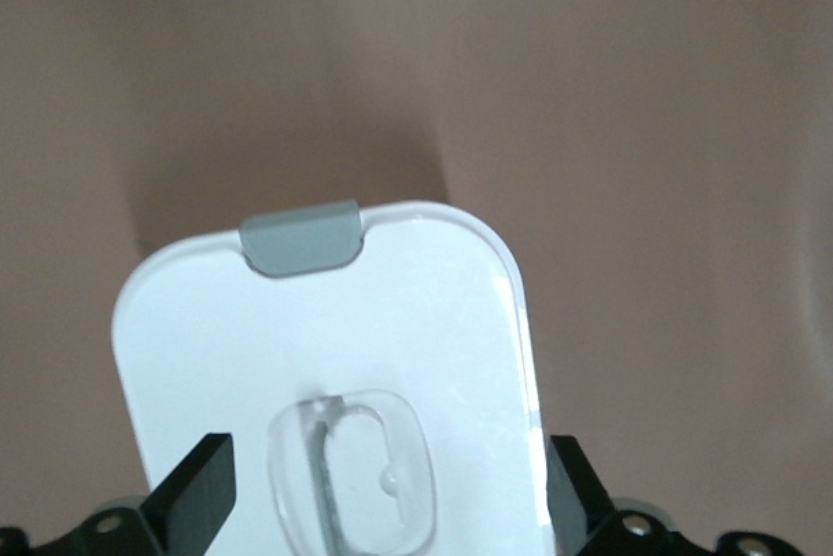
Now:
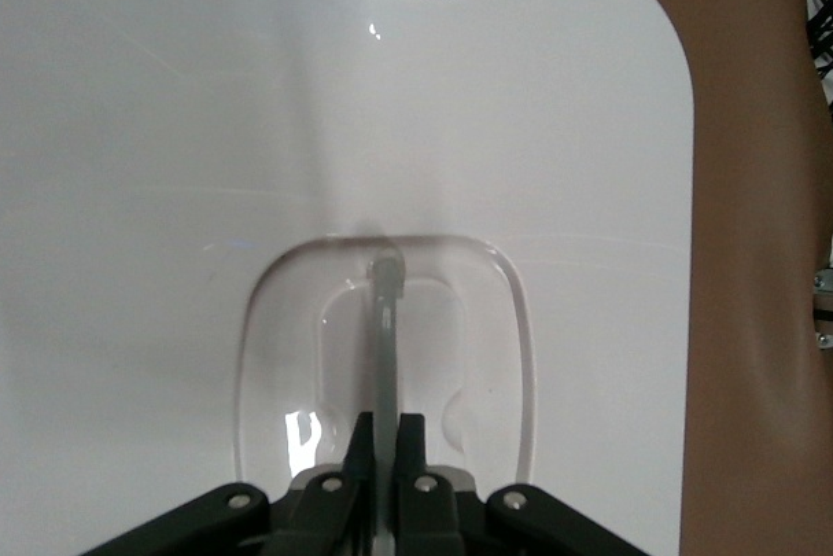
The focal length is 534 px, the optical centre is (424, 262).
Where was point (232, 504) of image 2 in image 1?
on the gripper
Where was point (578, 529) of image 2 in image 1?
on the gripper
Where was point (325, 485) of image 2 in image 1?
on the gripper
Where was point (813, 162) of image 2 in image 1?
out of view
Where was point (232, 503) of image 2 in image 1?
on the gripper
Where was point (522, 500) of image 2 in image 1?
on the gripper
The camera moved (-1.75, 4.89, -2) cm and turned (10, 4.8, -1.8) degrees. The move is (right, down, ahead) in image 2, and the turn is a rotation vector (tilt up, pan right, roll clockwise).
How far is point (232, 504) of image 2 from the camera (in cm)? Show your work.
Match in image 1: it moves with the camera, so can't triangulate
Depth by eye ≈ 10.9 cm
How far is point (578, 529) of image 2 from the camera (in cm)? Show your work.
Match in image 1: it moves with the camera, so can't triangulate
Depth by eye ≈ 10.1 cm
